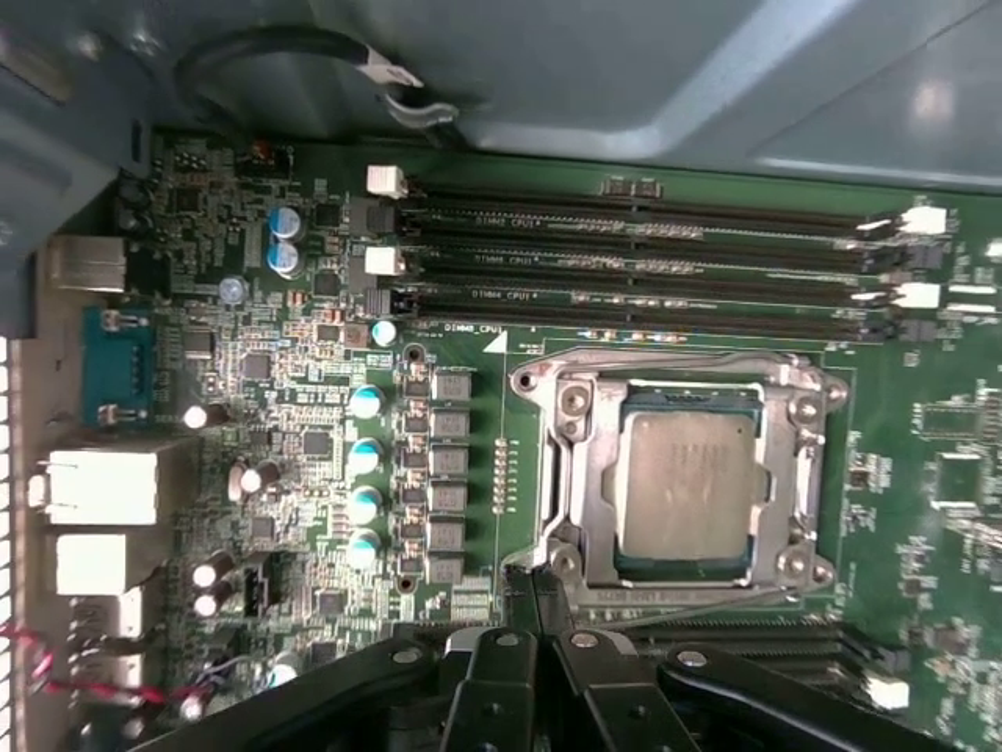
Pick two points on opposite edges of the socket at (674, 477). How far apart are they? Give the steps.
Real size ~ 8.4 cm
Opposite edges: (544, 477), (819, 477)
Size in the image = 819 - 544 = 275 px
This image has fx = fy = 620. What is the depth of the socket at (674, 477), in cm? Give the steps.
Depth = focal length * real size / size in the image = 620 * 8.4 / 275 = 18.9 cm
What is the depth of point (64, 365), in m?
0.15
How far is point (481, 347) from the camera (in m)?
0.18
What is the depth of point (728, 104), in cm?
13.7
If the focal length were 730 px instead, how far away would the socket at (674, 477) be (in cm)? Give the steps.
Depth = focal length * real size / size in the image = 730 * 8.4 / 275 = 22.3 cm
